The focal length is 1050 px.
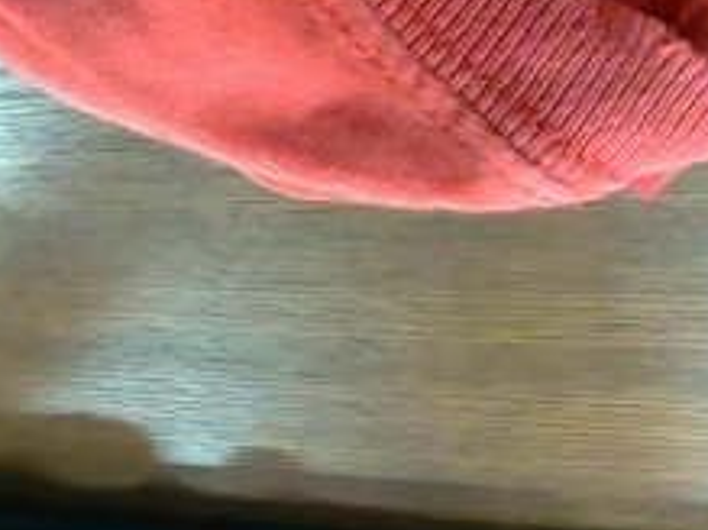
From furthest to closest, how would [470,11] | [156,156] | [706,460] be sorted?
[706,460], [156,156], [470,11]

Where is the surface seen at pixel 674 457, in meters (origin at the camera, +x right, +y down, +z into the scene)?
(0.067, 0.041, 0.230)

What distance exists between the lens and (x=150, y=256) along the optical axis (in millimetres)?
215

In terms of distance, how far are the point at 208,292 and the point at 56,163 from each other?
42 mm

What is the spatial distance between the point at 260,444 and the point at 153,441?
0.030m

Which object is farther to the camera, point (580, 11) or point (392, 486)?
point (392, 486)

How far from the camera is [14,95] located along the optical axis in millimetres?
190

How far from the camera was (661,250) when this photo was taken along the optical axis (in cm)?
19.0

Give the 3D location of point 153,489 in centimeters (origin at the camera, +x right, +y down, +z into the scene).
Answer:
(-5.5, 6.2, 28.1)

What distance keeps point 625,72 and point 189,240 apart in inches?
4.36

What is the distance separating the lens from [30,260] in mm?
222

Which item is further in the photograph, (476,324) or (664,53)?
(476,324)

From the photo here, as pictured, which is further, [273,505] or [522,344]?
[273,505]

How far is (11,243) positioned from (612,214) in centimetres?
12.2

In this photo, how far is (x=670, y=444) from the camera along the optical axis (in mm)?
227

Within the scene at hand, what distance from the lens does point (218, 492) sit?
10.85 inches

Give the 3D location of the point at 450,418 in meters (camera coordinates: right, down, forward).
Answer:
(0.021, 0.034, 0.235)

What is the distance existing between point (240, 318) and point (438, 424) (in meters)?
0.051

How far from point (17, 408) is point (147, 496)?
0.045m

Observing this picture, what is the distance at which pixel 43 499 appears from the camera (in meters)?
0.298

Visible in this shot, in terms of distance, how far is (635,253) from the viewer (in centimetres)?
19.2

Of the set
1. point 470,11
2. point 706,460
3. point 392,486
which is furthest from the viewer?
point 392,486

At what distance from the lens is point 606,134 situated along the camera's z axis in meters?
0.122
